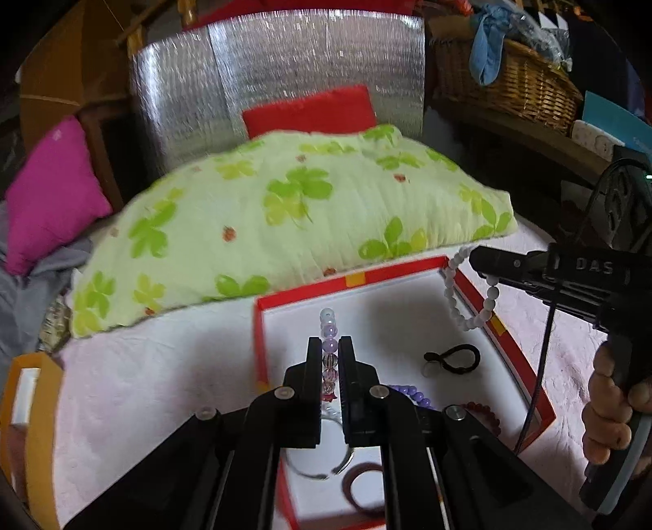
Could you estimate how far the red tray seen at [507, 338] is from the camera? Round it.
About 22 centimeters.
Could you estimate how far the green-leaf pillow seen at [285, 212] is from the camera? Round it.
About 32 centimeters.
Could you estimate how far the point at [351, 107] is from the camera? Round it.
About 66 centimeters.
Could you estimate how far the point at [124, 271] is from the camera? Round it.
About 29 centimeters.
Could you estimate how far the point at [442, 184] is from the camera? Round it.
About 36 centimeters.
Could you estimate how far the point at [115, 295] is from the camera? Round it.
About 29 centimeters.
